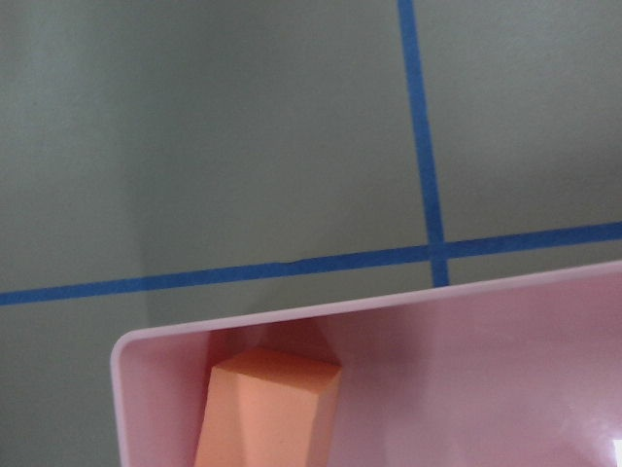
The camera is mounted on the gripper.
What is the depth value of the surface at (48, 72) (m)? Just the number.
0.357

Depth of the surface at (502, 201) from the viewer (m)? Just the number.
0.269

Under 0.5 m from the camera, the surface at (433, 102)?
yes

How much distance lies between the surface at (440, 337) and the surface at (433, 102), point to point (m)? Just the number.
0.145

Distance from camera to the surface at (111, 316) minus distance to the surface at (440, 337): what is it (m)? Just the number.
0.060

From the camera's point of view, is the surface at (525, 418) or the surface at (53, 152) farther away?
surface at (53, 152)

